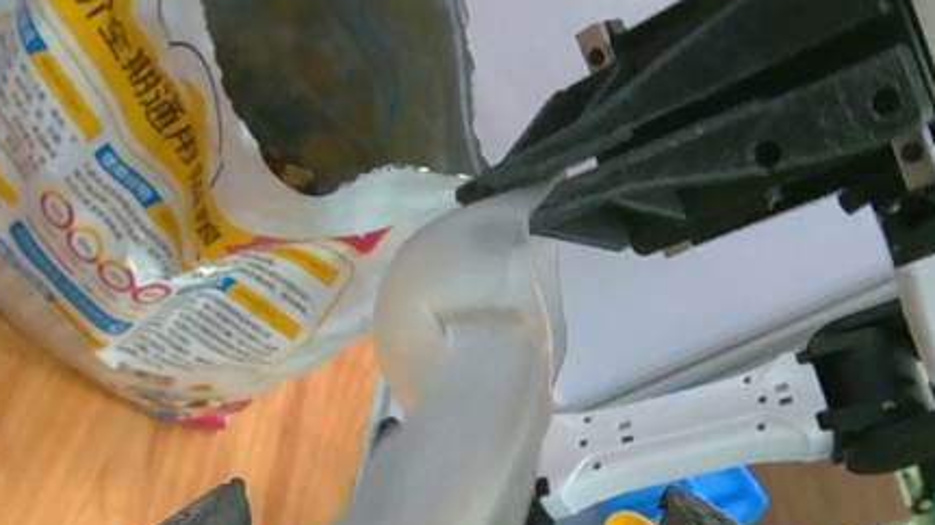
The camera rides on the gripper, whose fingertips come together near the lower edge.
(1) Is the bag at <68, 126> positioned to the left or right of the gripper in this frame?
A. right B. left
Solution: B.
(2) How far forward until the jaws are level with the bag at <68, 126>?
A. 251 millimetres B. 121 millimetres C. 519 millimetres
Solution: A.
